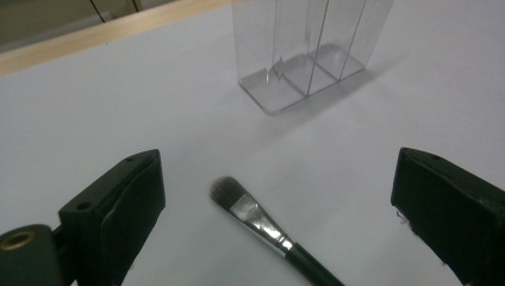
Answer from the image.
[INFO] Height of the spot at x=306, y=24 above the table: 7.7 centimetres
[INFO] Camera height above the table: 17.0 centimetres
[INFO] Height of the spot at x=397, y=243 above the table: 0.0 centimetres
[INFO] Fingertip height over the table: 7.4 centimetres
